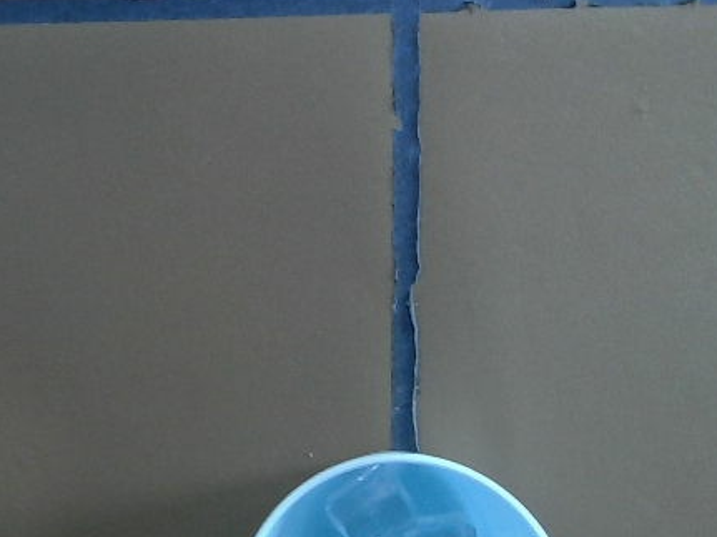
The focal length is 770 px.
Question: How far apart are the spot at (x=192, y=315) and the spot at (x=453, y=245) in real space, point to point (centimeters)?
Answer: 9.3 centimeters

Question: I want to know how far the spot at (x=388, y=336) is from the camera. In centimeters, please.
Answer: 26.2 centimeters

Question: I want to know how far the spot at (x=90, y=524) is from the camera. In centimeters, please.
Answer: 25.8 centimeters

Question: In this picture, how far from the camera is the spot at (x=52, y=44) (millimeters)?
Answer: 276 millimeters

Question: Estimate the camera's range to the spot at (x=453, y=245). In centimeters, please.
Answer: 26.5 centimeters

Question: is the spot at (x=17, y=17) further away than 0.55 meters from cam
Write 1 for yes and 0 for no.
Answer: 0

